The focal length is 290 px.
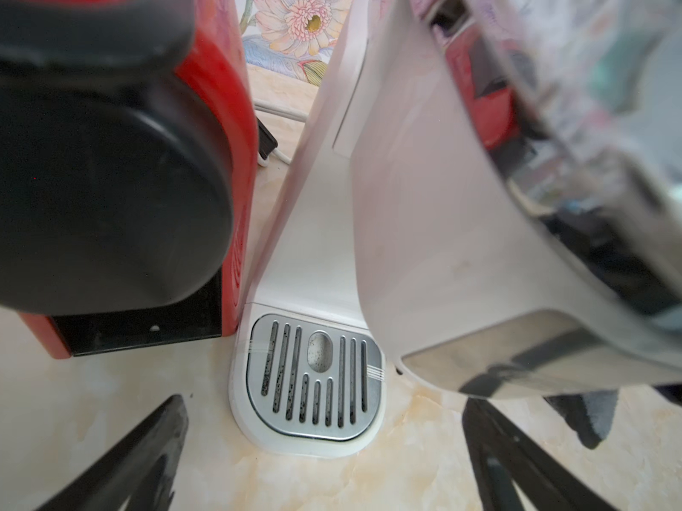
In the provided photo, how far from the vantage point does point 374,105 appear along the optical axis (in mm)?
109

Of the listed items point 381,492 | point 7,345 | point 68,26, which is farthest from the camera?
point 381,492

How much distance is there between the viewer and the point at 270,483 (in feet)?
0.597

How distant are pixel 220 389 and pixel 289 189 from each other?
0.449 ft

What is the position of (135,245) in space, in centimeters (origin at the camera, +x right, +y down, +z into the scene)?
(-4.9, -0.2, 6.6)

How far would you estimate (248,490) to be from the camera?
0.175 m

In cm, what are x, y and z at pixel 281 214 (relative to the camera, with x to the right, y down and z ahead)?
(-3.6, -2.3, 16.9)

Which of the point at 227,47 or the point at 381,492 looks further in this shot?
the point at 381,492

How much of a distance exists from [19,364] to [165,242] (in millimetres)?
179

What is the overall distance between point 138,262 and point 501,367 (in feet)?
0.289

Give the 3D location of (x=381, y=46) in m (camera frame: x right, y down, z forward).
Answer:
(0.014, -0.068, 0.099)

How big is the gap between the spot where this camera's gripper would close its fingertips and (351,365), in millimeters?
126

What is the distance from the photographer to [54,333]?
137mm

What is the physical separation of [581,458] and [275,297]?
34.0 centimetres

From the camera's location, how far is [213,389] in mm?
192

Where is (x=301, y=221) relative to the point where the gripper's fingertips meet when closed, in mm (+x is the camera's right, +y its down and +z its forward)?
(-18, -66, 65)

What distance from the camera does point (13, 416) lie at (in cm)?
14.7

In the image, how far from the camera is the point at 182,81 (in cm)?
6.2

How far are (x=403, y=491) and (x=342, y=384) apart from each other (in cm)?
8.6

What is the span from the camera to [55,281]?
0.214 feet

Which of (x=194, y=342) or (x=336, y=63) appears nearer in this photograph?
(x=336, y=63)

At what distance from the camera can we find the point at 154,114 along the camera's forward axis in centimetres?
5.3

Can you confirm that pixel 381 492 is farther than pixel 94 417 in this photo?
Yes

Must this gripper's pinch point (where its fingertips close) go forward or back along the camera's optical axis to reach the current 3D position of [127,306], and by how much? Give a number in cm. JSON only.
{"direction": "back", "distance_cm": 1.7}

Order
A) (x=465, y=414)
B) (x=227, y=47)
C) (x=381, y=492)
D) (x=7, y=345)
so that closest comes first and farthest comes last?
(x=227, y=47), (x=465, y=414), (x=7, y=345), (x=381, y=492)

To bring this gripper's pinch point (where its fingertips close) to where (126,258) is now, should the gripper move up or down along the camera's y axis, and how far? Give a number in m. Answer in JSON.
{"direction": "up", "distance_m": 0.048}

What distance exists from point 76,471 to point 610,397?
27.6 centimetres
